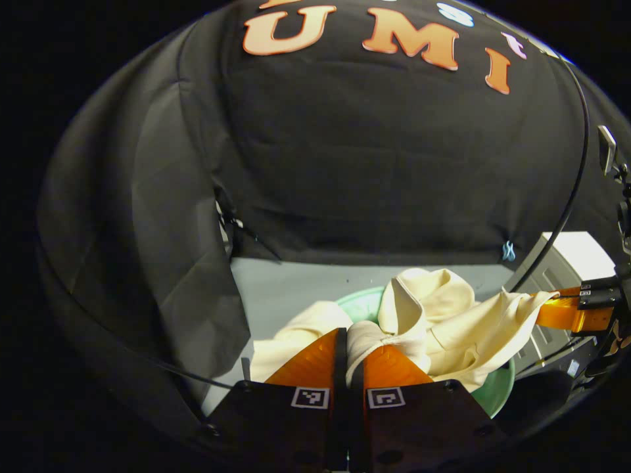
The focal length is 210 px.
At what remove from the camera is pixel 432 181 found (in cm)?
75.7

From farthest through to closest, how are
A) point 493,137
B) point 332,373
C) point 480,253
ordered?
1. point 480,253
2. point 493,137
3. point 332,373

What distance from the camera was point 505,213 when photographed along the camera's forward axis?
2.416ft

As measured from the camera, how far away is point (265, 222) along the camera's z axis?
94.1 cm

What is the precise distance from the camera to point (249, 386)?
0.07 m

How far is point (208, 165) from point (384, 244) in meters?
0.93

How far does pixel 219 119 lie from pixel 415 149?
2.454 ft

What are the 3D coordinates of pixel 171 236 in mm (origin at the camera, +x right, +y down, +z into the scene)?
(-461, -3, 554)

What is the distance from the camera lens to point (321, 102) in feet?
1.81

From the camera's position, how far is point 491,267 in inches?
38.18

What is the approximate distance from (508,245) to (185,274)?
1.63m

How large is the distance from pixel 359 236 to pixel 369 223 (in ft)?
0.33

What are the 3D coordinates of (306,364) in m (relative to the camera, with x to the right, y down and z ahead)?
(-0.008, 0.080, 0.097)

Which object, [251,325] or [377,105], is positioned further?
[251,325]

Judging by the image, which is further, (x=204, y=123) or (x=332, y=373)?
(x=204, y=123)

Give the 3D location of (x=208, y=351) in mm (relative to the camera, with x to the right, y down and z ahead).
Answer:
(-401, 450, 574)

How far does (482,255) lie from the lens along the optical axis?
3.158 feet

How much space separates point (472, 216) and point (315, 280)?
873mm

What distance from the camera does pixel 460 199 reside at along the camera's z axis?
787 mm

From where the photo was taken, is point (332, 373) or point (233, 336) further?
point (233, 336)

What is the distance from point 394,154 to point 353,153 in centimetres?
15.5

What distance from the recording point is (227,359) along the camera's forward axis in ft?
2.08

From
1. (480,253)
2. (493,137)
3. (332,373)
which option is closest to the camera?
(332,373)
